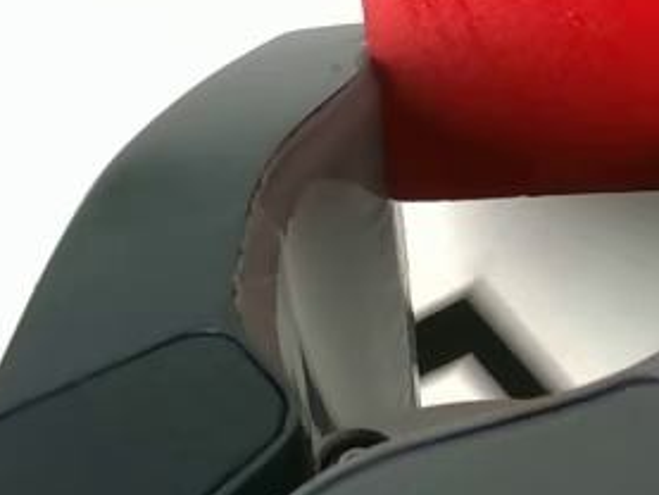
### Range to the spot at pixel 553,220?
Approximately 8.4 inches.

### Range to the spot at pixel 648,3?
Approximately 3.9 inches.

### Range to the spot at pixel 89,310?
Approximately 3.2 inches.

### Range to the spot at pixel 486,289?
Approximately 9.1 inches.

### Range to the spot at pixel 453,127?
Approximately 4.4 inches.

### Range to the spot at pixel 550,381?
Approximately 9.5 inches.

